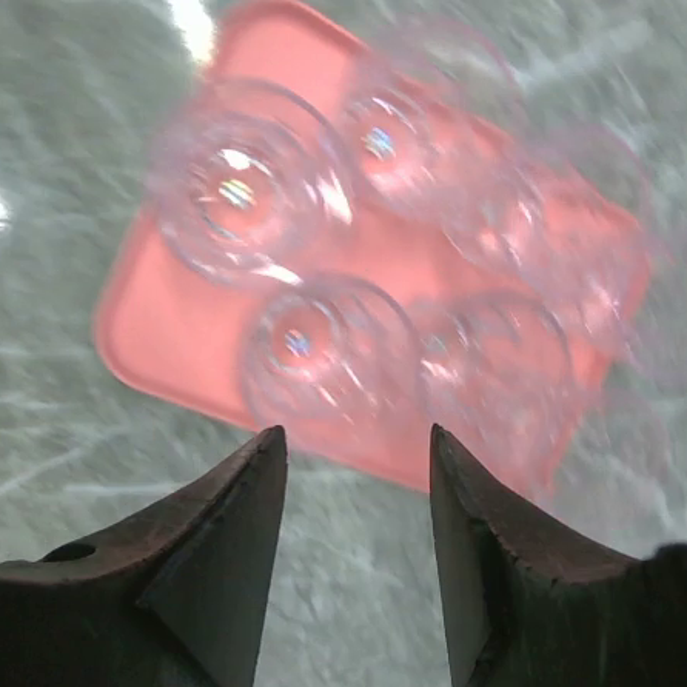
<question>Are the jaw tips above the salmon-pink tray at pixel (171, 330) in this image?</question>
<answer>No.</answer>
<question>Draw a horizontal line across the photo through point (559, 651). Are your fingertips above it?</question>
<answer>Yes.</answer>
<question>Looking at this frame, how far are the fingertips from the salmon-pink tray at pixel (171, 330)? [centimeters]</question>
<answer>Around 22.0cm to the salmon-pink tray.</answer>
